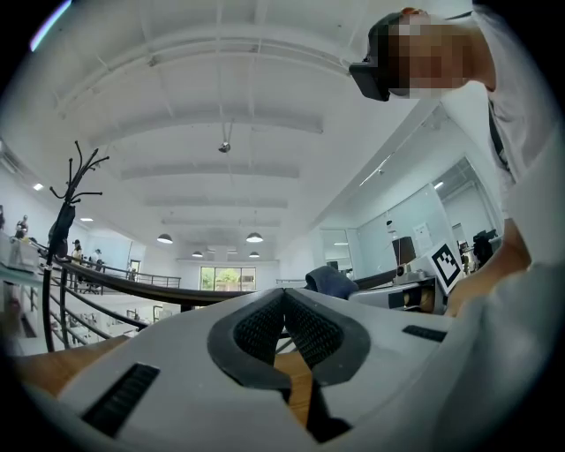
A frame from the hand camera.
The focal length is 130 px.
What's the distance from my viewpoint to point [328, 207]?
=> 10.5 ft
What's the distance from my viewpoint to point [269, 132]?
=> 9.1 ft
What's the distance from my viewpoint to point [190, 200]?
=> 14.2 ft
What's the distance from my viewpoint to point [318, 115]?
=> 8.0 ft
What's the distance from my viewpoint to point [371, 115]?
=> 5.4 ft
